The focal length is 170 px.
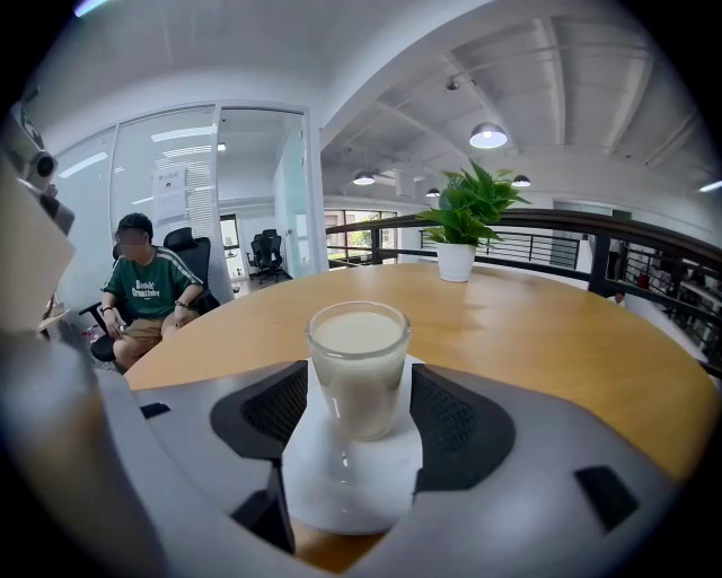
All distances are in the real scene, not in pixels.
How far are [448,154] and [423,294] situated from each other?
20.725 feet

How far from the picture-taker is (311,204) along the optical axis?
5.693 feet

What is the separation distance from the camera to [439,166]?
504.6 cm

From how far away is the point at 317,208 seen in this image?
5.824 ft

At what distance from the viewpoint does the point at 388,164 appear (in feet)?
15.62

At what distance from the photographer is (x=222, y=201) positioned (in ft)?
10.79

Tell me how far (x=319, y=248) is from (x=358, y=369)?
1929 mm

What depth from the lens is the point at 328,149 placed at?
150.76 inches

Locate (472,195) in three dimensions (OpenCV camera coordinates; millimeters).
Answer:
(225, -174, 275)

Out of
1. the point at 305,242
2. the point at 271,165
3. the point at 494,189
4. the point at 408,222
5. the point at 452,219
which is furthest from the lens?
the point at 271,165

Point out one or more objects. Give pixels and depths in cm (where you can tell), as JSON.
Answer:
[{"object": "cup", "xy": [359, 367], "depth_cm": 6.9}, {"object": "dish", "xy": [351, 487]}]

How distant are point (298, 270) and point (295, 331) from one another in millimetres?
2484

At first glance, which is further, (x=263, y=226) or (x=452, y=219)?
(x=263, y=226)

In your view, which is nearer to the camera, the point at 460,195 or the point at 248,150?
the point at 460,195

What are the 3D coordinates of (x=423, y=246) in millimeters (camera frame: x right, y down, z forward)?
(3045, -1737, 7447)

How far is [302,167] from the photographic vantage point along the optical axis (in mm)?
1653

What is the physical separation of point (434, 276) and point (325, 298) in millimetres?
322

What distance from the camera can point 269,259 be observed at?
3575 mm
